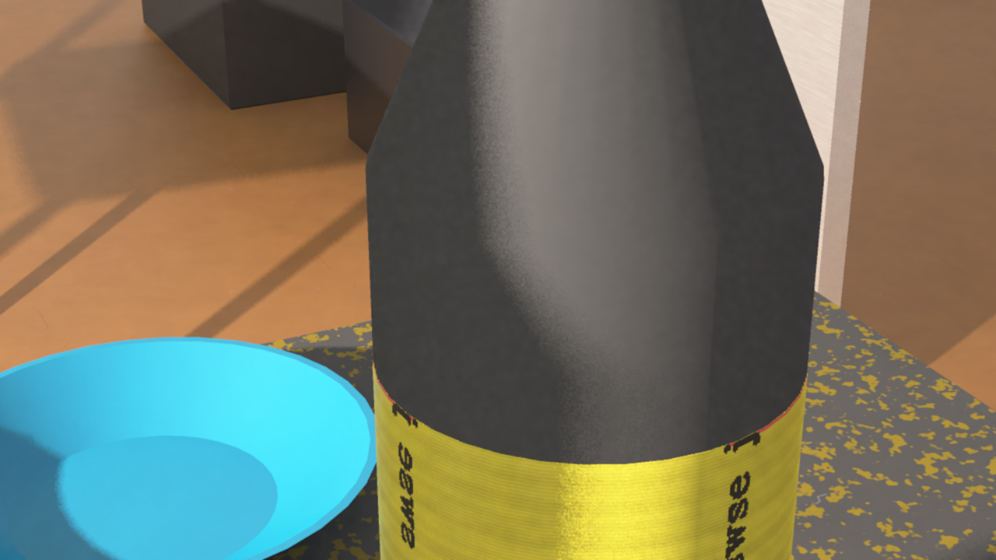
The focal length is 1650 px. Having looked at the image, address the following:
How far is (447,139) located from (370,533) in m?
0.273

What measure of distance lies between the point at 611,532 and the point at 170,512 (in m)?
0.272

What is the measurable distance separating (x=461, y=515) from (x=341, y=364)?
334 mm

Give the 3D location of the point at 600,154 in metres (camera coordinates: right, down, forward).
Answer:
(0.015, -0.018, 0.241)

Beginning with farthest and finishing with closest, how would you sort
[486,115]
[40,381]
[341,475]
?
[40,381]
[341,475]
[486,115]

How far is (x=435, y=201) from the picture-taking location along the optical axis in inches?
9.86

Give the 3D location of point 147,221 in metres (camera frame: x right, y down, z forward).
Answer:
(-0.488, -0.082, 2.298)

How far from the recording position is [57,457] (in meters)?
0.533

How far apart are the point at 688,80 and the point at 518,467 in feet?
0.216

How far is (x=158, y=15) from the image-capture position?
9.921 ft

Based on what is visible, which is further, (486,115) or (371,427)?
(371,427)

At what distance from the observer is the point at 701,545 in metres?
0.268

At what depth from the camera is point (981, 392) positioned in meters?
1.859

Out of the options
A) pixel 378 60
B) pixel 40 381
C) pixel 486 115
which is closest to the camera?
pixel 486 115

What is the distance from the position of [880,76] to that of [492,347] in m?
2.705

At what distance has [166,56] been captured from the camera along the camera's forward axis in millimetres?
2962

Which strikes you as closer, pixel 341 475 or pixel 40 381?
pixel 341 475

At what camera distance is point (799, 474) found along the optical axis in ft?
1.746

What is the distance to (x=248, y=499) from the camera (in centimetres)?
51.2

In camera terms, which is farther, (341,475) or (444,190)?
(341,475)

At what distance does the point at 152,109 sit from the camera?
8.894 ft

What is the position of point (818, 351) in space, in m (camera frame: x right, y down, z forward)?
(0.118, 0.026, 0.608)

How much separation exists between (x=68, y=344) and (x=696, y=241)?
1.810 metres
